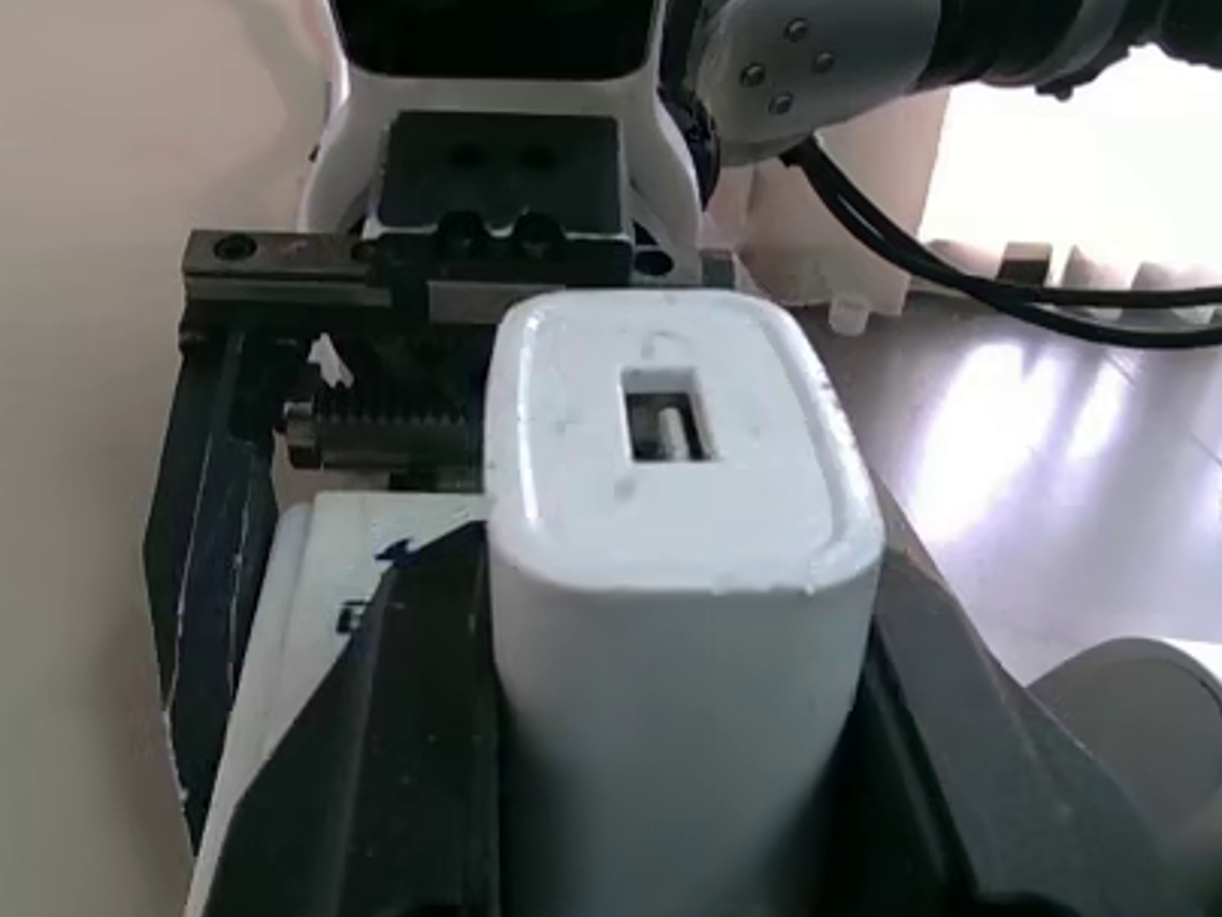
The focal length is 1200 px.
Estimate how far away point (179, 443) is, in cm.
15.2
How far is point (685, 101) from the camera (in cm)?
26.4
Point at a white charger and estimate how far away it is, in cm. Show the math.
Location: (679, 655)
Opposite edges: (503, 686), (854, 686)
Size in the image = 854 − 503 = 351 px
True size ≈ 2.0 cm
Depth = focal length × true size ÷ size in the image = 1200 × 2.0 ÷ 351 = 6.8 cm
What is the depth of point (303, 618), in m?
0.124
